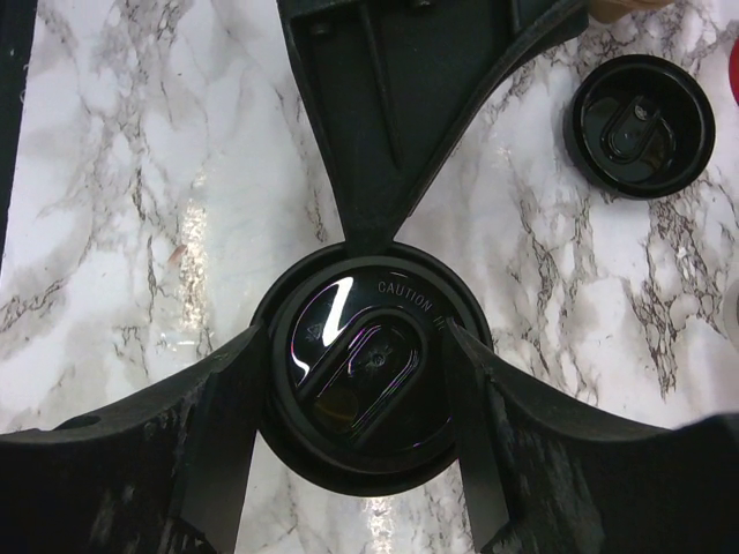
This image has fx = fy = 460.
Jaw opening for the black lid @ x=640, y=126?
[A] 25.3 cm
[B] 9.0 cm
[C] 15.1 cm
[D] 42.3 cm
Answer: B
